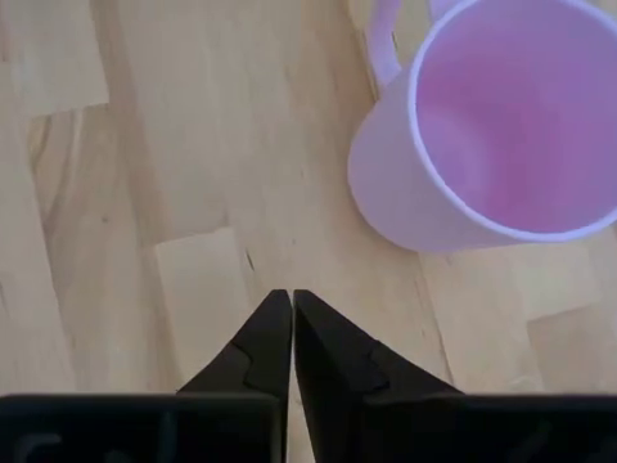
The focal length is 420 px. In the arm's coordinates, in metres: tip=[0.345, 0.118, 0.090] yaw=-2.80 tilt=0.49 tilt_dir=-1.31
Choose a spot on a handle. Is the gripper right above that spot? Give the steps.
Handle: pixel (386, 66)
Where the gripper would land: (269, 297)
Offset right in the picture ≈ 0.062 m
Offset up in the picture ≈ 0.121 m
Picture right, in the arm's axes = (cos(yaw), sin(yaw)) = (cos(-2.80), sin(-2.80)) = (-0.942, -0.335)
Picture up, in the arm's axes = (-sin(yaw), cos(yaw)) = (0.335, -0.942)
Move = offset right · picture right + offset up · picture up = 0.062 · (-0.942, -0.335) + 0.121 · (0.335, -0.942) = (-0.018, -0.135) m
New position = tip + move = (0.345, 0.118) + (-0.018, -0.135) = (0.327, -0.017) m
Length of the move = √((-0.018)² + (-0.135)²) = 0.136 m
Lined up (within 0.02 m)? 0.136 ≥ 0.02, so no
